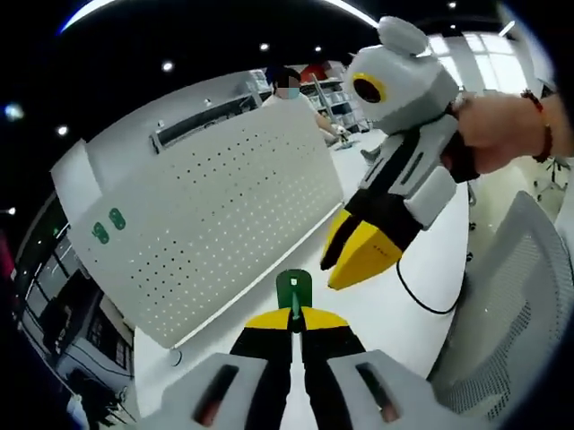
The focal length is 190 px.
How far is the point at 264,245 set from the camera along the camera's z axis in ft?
1.521

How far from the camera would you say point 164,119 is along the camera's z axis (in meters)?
2.031

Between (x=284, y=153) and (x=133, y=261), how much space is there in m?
0.441

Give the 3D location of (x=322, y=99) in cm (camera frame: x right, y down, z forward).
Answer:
(59.7, -233.5, 314.1)

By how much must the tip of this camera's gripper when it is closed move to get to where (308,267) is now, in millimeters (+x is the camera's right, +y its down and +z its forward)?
(42, 62, 307)

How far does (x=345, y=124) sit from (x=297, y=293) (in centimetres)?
452.7

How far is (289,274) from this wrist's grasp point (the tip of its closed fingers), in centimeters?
1.3

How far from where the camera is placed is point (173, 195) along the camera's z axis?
1.054 feet

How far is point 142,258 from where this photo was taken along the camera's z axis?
0.942 ft

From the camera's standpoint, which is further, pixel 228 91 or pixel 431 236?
pixel 228 91

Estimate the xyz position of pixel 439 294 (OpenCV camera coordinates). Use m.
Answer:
(0.237, 0.121, 0.219)

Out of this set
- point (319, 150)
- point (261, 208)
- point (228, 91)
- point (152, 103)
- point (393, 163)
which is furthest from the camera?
point (228, 91)

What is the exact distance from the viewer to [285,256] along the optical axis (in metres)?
0.506

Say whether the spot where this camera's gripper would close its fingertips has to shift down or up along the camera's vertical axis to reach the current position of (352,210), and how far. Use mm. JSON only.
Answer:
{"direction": "up", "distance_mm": 58}

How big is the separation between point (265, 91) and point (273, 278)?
2881 millimetres

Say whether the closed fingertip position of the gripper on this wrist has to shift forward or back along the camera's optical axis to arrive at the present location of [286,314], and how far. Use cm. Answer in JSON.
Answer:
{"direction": "back", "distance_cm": 3.1}

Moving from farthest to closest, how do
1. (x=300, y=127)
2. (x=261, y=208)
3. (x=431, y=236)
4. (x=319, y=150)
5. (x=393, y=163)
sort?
(x=319, y=150) → (x=300, y=127) → (x=261, y=208) → (x=431, y=236) → (x=393, y=163)

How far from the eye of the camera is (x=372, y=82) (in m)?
0.091

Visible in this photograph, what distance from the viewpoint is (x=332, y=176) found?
0.591 metres

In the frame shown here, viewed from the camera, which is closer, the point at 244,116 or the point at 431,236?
the point at 431,236

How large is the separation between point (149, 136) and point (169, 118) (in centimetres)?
40.2

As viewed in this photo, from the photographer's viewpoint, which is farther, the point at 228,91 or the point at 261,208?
the point at 228,91

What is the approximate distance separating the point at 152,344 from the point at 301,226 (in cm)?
59.3

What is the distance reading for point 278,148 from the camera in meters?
0.459

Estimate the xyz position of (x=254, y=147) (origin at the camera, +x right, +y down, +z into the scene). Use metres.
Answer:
(-0.089, -0.170, 0.419)

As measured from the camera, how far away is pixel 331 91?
376.8 cm

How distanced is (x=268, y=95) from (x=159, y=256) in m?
3.090
